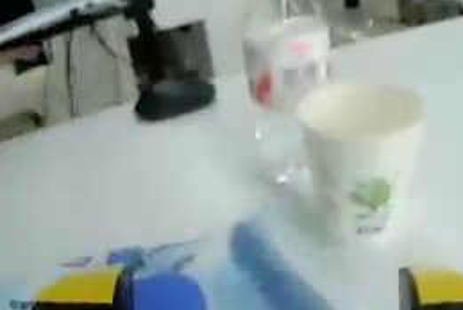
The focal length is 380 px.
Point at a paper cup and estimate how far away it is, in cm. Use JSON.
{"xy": [369, 111], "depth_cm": 20.9}
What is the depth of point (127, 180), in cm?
30.8
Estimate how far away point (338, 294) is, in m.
0.17
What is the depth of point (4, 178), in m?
0.33
